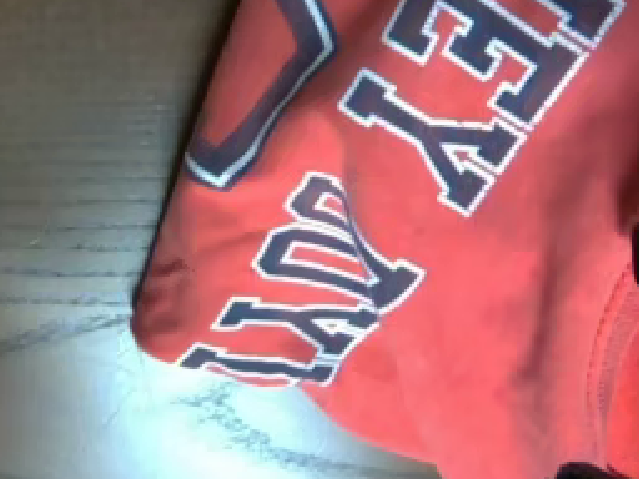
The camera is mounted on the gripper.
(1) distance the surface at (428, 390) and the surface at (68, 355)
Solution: ~0.116 m
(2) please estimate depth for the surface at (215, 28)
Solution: ~0.239 m
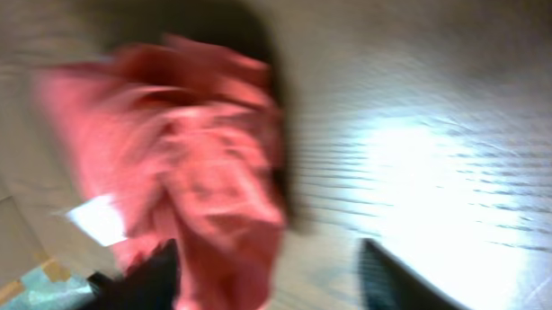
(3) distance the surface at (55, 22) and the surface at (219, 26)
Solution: ~0.212 m
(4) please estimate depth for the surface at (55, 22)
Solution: ~0.275 m
